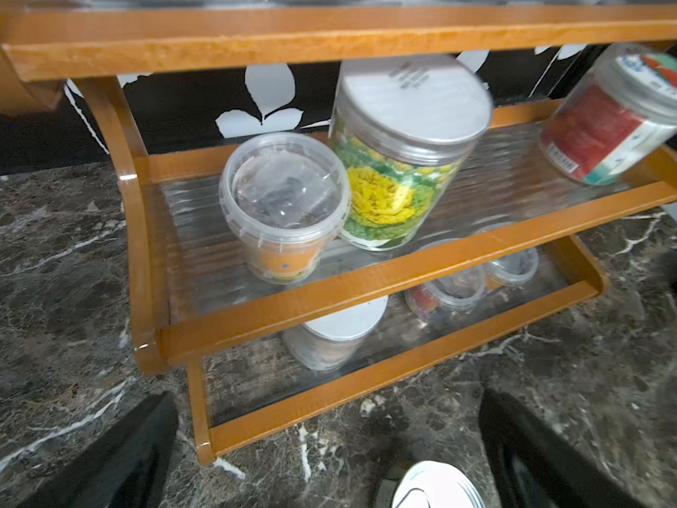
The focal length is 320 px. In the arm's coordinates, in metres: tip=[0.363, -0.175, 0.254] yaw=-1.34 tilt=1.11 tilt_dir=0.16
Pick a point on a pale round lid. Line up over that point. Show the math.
Pale round lid: at (422, 96)
Where the gripper would land: (291, 455)
Gap right in the image ≈ 0.046 m
Gap up in the image ≈ 0.132 m
Image right, in the arm's axes = (cos(yaw), sin(yaw)) = (cos(-1.34), sin(-1.34)) = (0.229, -0.973)
Image up, in the arm's axes = (-sin(yaw), cos(yaw)) = (0.973, 0.229)
Move = gap right × image right + gap up × image up = 0.046 × (0.229, -0.973) + 0.132 × (0.973, 0.229) = (0.139, -0.015) m
New position = tip + move = (0.363, -0.175) + (0.139, -0.015) = (0.502, -0.190) m
Distance to move = √(0.139² + (-0.015)²) = 0.140 m
Lined up to begin with (within 0.02 m)? 0.140 ≥ 0.02, so no
